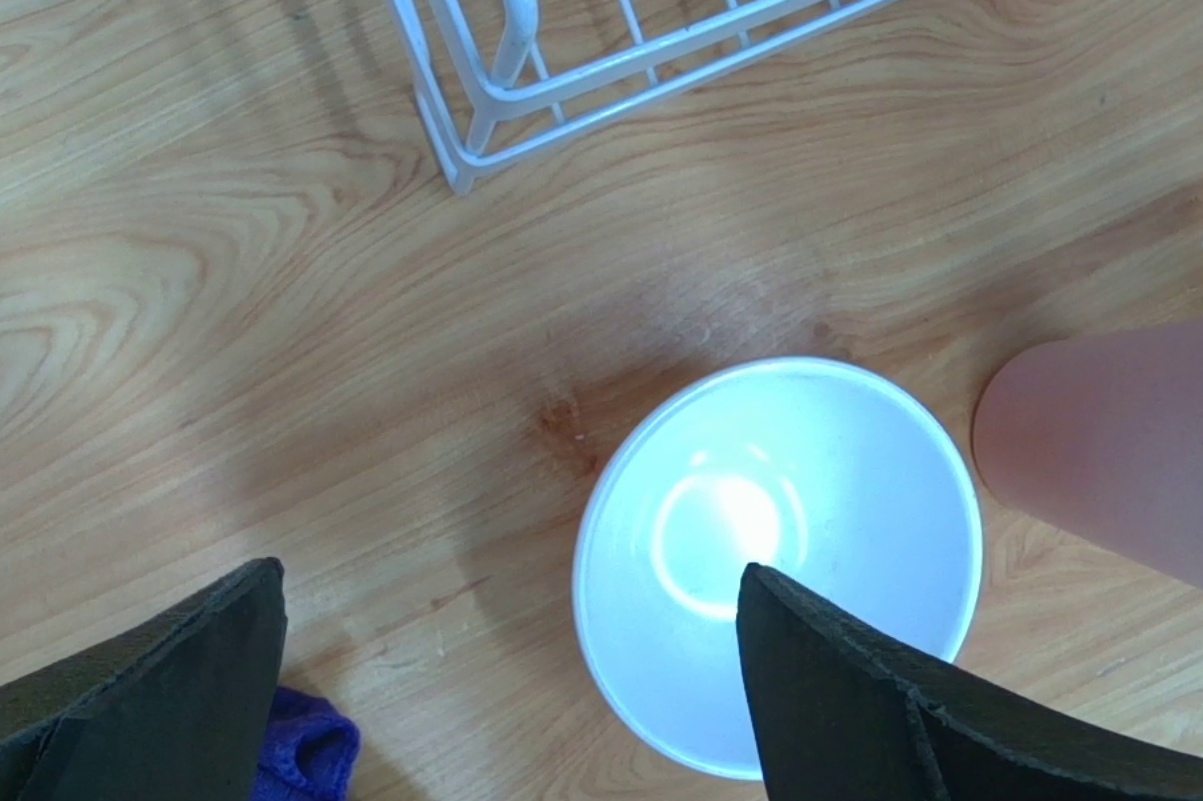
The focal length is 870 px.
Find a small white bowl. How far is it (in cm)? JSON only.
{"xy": [790, 471], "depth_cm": 26.9}
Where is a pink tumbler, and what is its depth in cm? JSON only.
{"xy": [1163, 431], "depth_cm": 21.3}
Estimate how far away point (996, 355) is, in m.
0.295
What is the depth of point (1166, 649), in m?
0.323
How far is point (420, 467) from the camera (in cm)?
27.2
